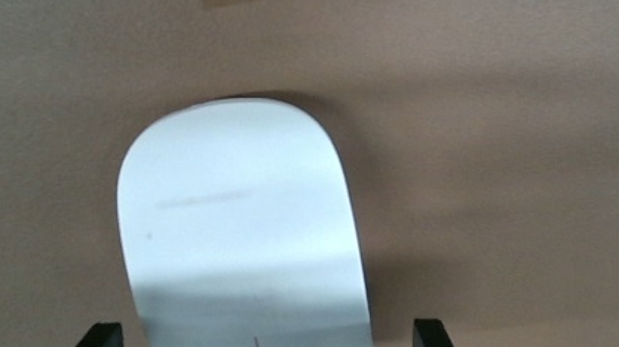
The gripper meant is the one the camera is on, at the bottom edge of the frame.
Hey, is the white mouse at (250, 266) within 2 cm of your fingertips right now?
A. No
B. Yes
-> A
